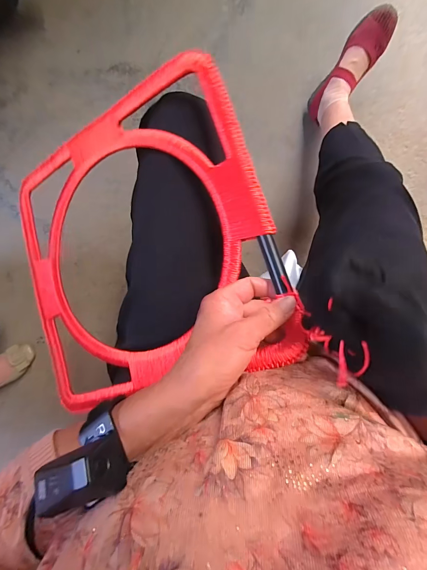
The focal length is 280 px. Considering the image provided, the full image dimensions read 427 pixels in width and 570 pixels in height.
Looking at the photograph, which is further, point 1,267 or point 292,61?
point 1,267

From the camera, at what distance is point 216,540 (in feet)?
0.484

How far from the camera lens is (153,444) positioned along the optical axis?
229 millimetres

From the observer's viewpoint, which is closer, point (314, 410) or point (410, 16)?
point (314, 410)

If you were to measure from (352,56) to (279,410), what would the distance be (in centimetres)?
81.4

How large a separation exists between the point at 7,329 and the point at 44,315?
68.8 centimetres

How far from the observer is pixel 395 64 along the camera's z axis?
2.586ft

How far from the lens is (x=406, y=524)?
13.8 centimetres

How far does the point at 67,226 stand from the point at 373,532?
0.910m

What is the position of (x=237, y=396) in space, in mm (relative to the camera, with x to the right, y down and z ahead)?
(19, 90, 229)

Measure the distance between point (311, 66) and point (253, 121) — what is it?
0.228 metres

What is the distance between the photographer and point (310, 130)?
2.633 feet

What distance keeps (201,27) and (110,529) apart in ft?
3.754

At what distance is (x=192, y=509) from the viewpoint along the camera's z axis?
0.158 m

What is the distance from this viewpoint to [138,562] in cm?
14.0

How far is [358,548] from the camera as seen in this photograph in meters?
0.133

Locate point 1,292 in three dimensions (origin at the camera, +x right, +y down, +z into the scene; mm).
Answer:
(-703, 25, 938)

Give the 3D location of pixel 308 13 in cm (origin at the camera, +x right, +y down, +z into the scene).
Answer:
(28.2, -80.4, 83.8)

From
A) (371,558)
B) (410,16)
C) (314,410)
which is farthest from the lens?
(410,16)

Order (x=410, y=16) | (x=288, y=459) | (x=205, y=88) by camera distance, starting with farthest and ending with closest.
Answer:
(x=410, y=16) → (x=205, y=88) → (x=288, y=459)

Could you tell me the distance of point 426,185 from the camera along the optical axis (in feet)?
2.464

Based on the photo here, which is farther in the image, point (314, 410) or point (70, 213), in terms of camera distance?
point (70, 213)

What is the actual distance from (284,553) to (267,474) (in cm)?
3.8
